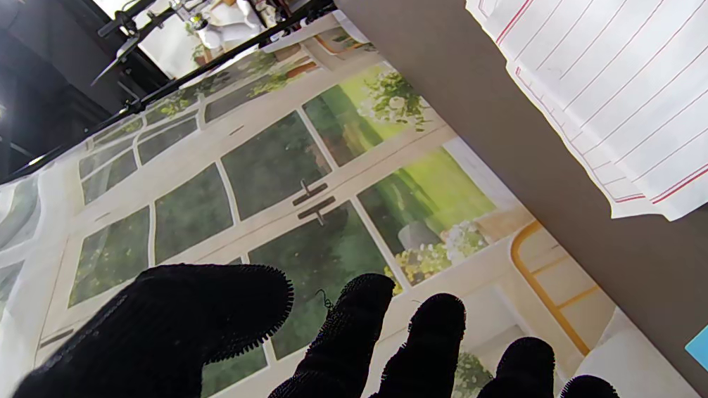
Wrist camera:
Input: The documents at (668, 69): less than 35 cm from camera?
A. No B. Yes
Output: B.
